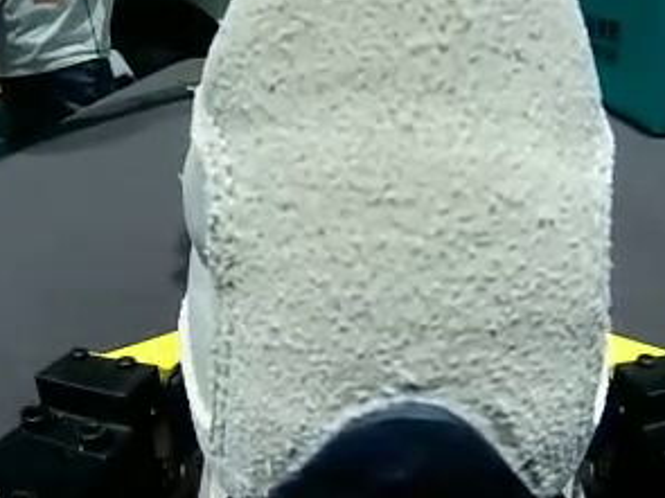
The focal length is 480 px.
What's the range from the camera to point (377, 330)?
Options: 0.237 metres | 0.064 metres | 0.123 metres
0.064 metres
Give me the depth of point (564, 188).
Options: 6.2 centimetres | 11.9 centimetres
6.2 centimetres
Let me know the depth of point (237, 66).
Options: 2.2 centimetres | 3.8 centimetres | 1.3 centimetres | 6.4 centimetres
6.4 centimetres
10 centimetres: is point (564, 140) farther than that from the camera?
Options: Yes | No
No
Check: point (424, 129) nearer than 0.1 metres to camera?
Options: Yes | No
Yes
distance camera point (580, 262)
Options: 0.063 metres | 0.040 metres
0.063 metres
